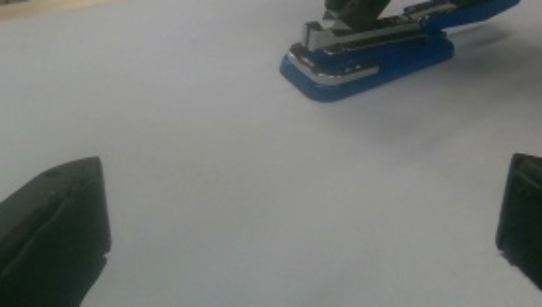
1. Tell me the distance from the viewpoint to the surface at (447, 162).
0.239 m from the camera.
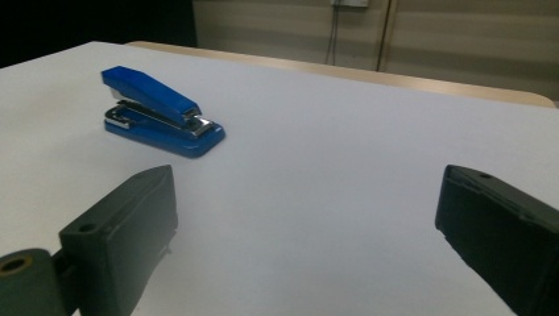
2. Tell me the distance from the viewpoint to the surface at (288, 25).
1.442 m from the camera.
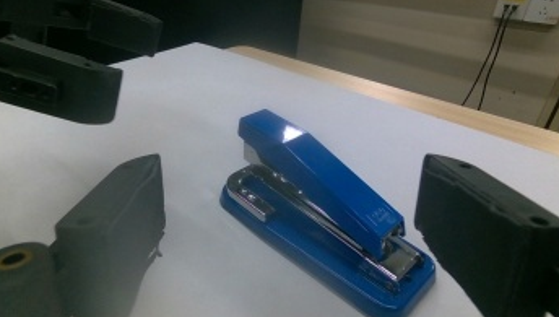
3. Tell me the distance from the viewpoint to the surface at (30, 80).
0.112 m from the camera.
